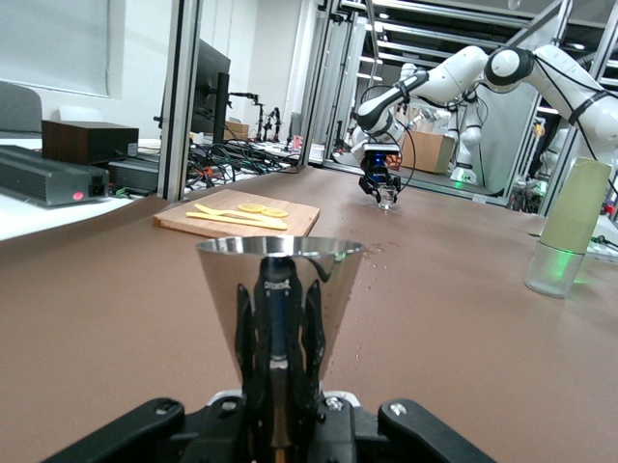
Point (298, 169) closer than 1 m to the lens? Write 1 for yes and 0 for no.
0
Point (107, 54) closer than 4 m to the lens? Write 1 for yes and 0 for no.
1
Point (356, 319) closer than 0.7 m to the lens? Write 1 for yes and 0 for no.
1
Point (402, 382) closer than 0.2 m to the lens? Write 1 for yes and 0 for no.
0
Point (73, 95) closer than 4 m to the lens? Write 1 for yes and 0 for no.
1
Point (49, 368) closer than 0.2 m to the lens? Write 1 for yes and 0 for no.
0
